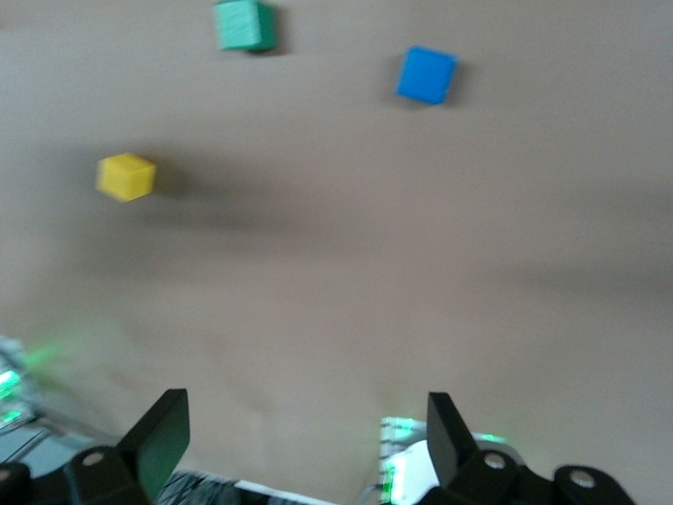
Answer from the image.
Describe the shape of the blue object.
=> The blue object is shaped like a cube.
The surface at (612, 219) or the surface at (220, 405), farther from camera?
=> The surface at (220, 405).
the depth at the surface at (373, 397)?
=> 0.681 meters.
farther from camera: the surface at (509, 105) or the yellow cube seen at (126, 176)?
=> The yellow cube seen at (126, 176).
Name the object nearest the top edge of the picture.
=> A teal green block
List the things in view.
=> There are green, blue and yellow blocks on a plain pale surface, with black gripper fingers and some green-lit equipment along the bottom.
